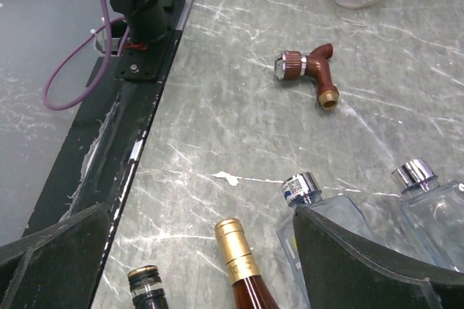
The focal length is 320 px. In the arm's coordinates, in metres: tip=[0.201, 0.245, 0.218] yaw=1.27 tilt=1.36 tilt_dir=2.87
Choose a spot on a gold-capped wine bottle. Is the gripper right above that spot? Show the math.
Gold-capped wine bottle: at (246, 286)
Where the gripper would land: (231, 277)
Gap right in the image ≈ 0.013 m
Gap up in the image ≈ -0.008 m
Image right, in the arm's axes = (cos(yaw), sin(yaw)) = (cos(1.27), sin(1.27)) = (0.296, 0.955)
Image up, in the arm's axes = (-sin(yaw), cos(yaw)) = (-0.955, 0.296)
Move = gap right · image right + gap up · image up = 0.013 · (0.296, 0.955) + (-0.008) · (-0.955, 0.296) = (0.011, 0.010) m
Goal = tip + move = (0.201, 0.245) + (0.011, 0.010) = (0.212, 0.255) m
Length of the move = √(0.011² + 0.010²) = 0.015 m
Lined up (within 0.02 m)? 0.015 < 0.02, so yes
